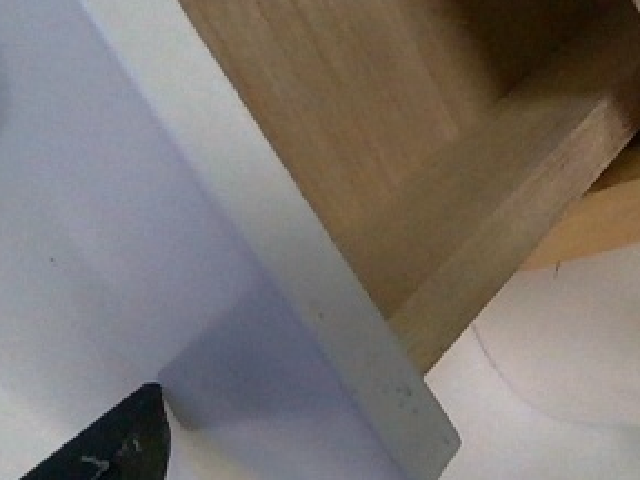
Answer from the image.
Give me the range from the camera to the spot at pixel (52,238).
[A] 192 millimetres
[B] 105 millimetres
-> B
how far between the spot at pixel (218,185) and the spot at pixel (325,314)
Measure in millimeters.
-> 16 millimetres.
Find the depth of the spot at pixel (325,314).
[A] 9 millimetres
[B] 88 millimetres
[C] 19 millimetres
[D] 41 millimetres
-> B
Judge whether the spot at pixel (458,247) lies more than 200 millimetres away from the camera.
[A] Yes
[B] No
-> B
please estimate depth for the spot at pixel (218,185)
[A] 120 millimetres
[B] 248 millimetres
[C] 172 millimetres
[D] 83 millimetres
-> D
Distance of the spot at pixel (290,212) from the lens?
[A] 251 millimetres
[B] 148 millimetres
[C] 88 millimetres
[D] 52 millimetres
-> C
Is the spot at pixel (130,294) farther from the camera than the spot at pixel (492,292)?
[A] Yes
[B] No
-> B
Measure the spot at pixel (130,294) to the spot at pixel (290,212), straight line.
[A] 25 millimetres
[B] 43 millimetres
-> A
